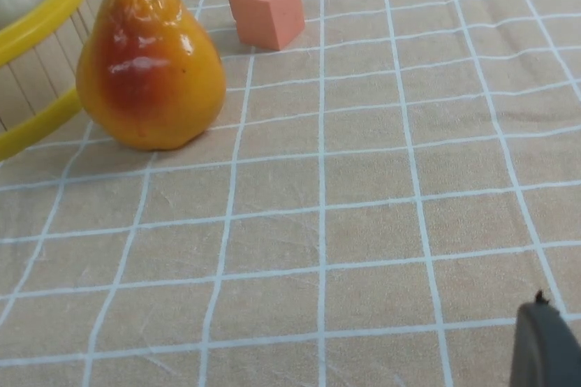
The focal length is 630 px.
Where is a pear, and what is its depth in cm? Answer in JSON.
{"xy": [149, 67], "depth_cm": 32.6}
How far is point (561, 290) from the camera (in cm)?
26.3
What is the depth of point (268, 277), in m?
0.29
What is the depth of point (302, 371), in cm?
24.9
